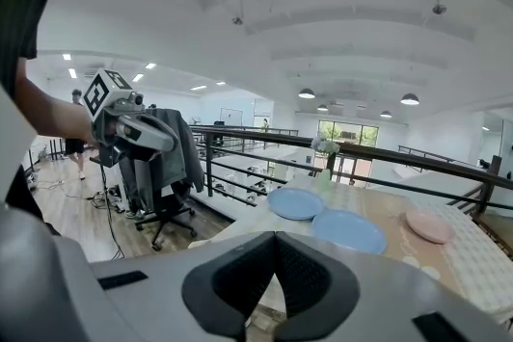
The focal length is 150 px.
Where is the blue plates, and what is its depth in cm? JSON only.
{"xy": [297, 203], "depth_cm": 63.5}
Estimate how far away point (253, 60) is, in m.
3.875
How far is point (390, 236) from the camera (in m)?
0.423
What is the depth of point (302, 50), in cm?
357.6
